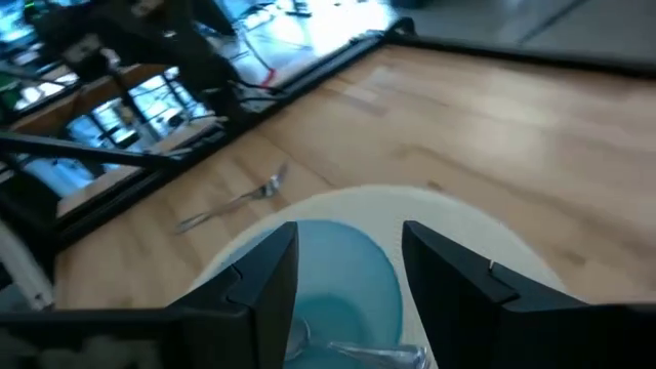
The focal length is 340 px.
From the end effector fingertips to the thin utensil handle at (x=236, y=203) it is 38.4 centimeters.
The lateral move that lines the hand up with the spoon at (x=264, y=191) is 9.7 centimeters left.
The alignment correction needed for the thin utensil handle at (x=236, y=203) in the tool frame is 13.7 centimeters left and 13.6 centimeters down.
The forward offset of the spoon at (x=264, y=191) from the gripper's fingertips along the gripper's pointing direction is 33.8 centimeters.
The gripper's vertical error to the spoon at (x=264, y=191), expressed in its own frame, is 12.0 centimeters down.
